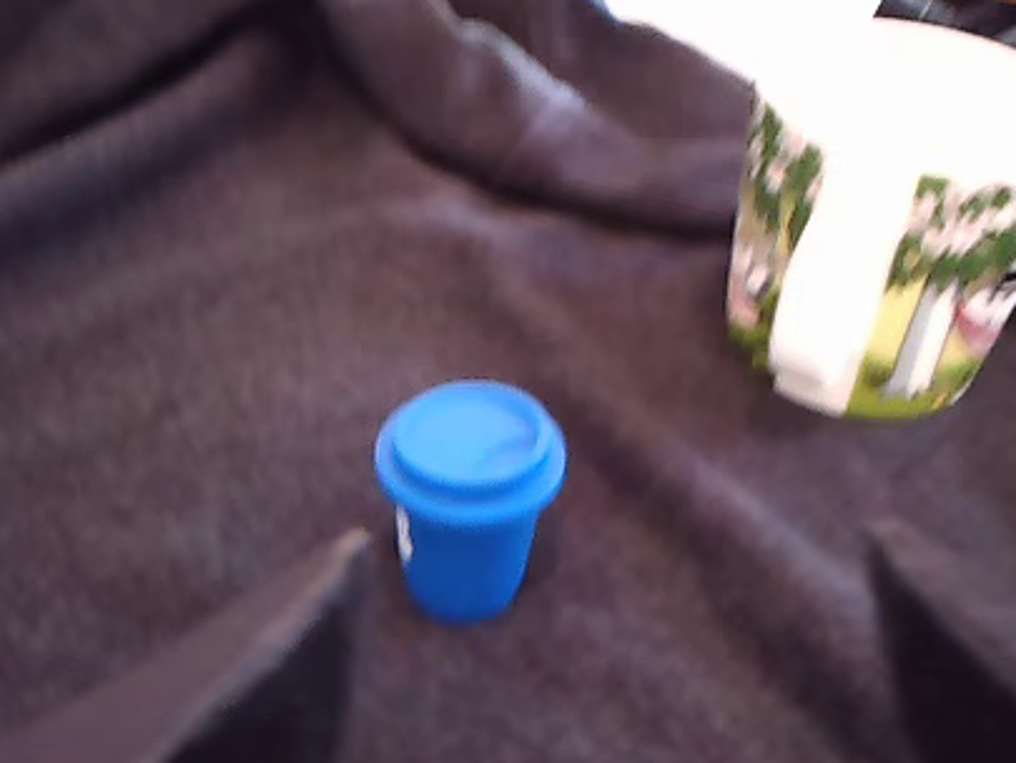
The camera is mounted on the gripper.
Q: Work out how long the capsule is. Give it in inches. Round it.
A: 2 inches
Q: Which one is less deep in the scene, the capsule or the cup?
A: the capsule
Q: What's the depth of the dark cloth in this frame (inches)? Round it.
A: 10 inches
